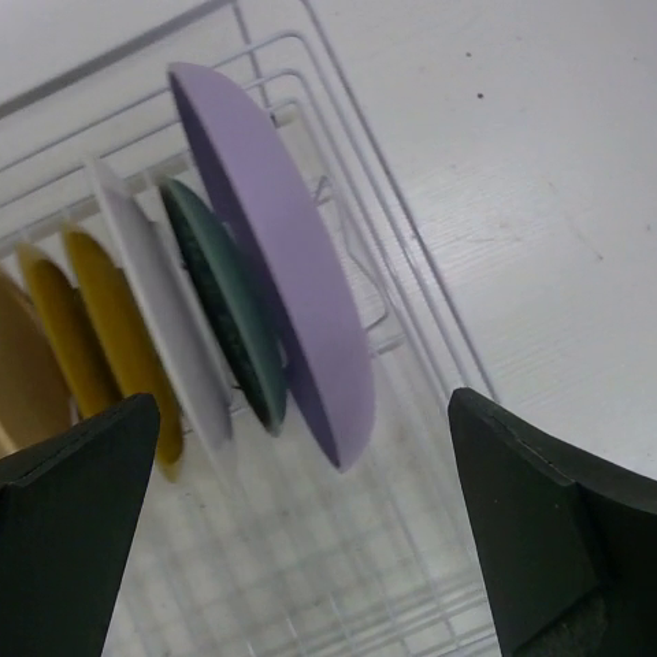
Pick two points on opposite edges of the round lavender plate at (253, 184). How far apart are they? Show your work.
True size ≈ 16.0 cm
Edges: (206, 68), (366, 445)
Size in the image = √((366 − 206)² + (445 − 68)²) = 410 px
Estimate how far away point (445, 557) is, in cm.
35.3
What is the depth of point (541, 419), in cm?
35.4
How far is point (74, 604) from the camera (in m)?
0.100
